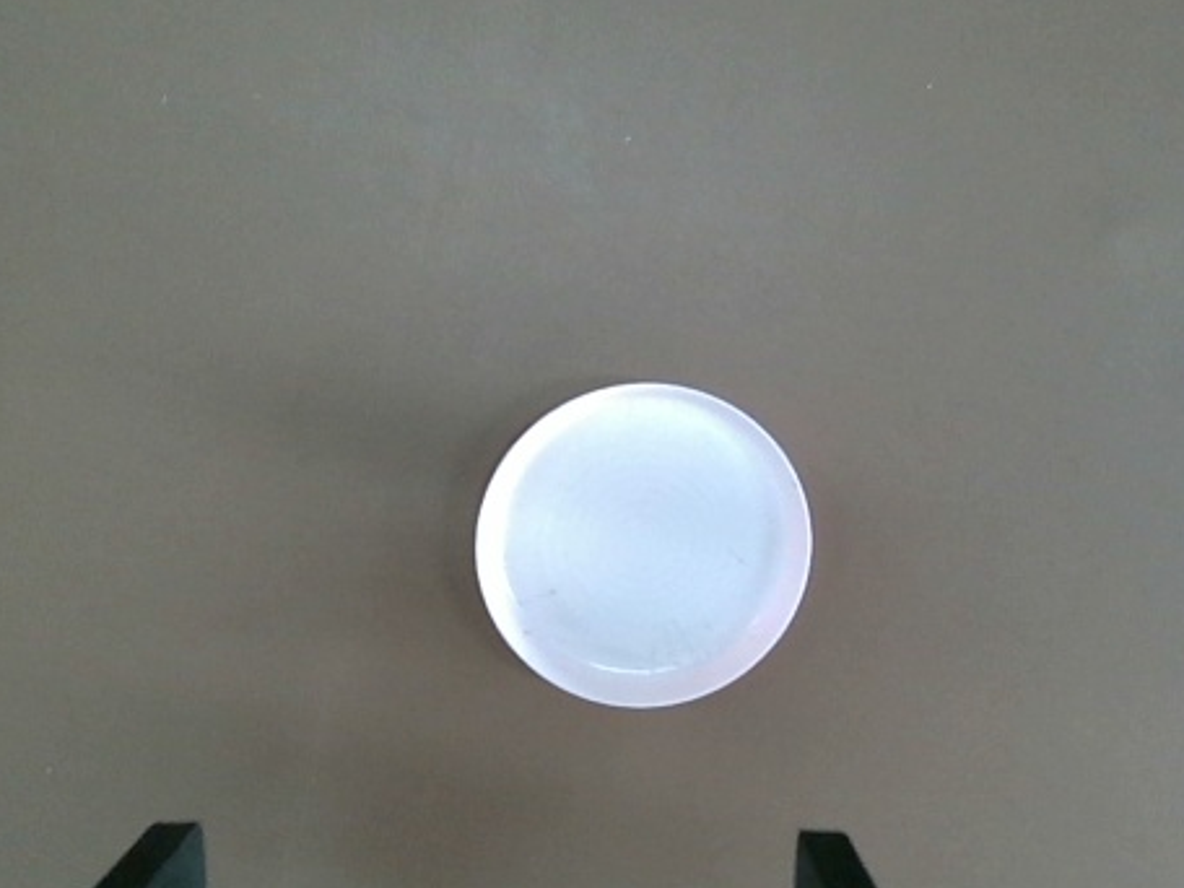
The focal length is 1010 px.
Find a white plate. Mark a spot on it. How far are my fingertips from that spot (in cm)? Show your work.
Where the fingertips would meet: at (508, 852), depth ≈ 16.4 cm
White plate: at (647, 520), depth ≈ 56.6 cm
Forward = object depth - fingertip depth = 56.6 - 16.4 = 40.2 cm
Right of the fingertips ≈ 5.2 cm
Down from the fingertips ≈ -4.1 cm
Distance = sqrt(forward^2 + right^2 + down^2) = sqrt(40.2^2 + 5.2^2 + (-4.1)^2) = 40.7 cm
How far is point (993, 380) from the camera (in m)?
0.559
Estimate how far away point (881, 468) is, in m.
0.568
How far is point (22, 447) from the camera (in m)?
0.555
